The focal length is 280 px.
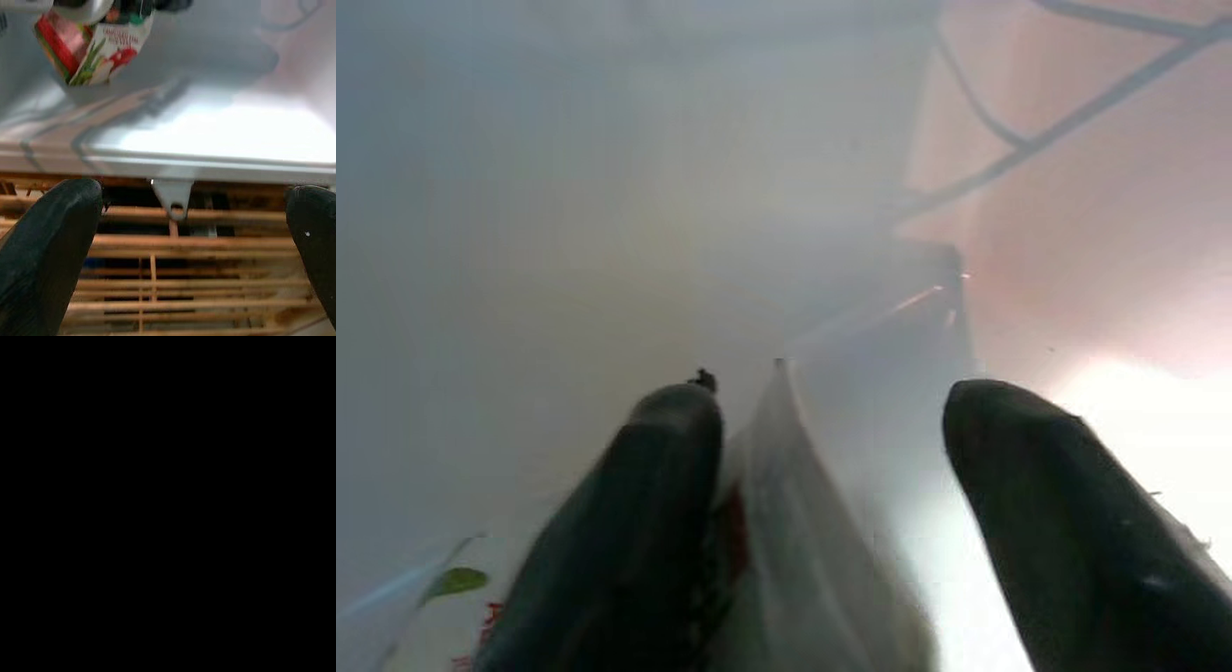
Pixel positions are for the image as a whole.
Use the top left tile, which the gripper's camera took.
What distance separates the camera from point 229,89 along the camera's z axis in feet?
1.06

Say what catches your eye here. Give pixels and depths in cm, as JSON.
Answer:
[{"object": "carton", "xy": [98, 42], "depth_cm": 24.0}]

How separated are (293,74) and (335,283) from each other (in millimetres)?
339

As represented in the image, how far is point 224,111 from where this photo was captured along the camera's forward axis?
291 mm

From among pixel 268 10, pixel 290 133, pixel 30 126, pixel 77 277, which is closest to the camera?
pixel 77 277

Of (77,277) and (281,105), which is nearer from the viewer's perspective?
(77,277)

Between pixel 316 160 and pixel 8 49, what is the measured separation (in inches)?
11.86

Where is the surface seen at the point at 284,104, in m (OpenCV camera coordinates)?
(0.132, -0.072, 0.316)

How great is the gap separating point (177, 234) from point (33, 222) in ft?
0.58

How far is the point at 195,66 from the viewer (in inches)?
13.56

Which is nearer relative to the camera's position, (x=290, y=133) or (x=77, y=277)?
(x=77, y=277)

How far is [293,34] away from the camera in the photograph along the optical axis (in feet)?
1.19

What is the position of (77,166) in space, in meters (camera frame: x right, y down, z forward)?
(-0.077, -0.002, 0.244)

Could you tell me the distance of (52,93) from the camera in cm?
26.5

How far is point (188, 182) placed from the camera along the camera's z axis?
0.850 feet

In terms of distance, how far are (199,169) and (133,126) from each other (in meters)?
0.07

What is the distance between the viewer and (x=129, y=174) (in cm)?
25.4

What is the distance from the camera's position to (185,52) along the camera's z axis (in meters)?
0.36
